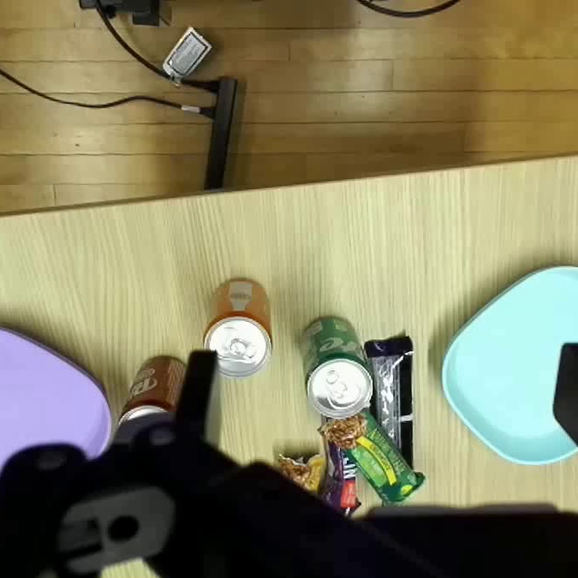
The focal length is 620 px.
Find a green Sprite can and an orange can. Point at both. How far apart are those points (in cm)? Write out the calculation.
Green Sprite can: at (336, 365), depth ≈ 51.1 cm
Orange can: at (236, 335), depth ≈ 50.2 cm
Offset in the image plane ≈ 8.5 cm
Depth offset = 51.1 - 50.2 = 0.9 cm
Total distance = √(offset in the image plane² + depth offset²) = √(8.5² + 0.9²) = 8.5 cm
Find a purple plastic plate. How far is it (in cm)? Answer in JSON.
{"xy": [4, 399], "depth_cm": 62.2}
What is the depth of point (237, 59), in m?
1.203
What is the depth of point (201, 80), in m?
1.211
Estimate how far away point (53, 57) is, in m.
1.201
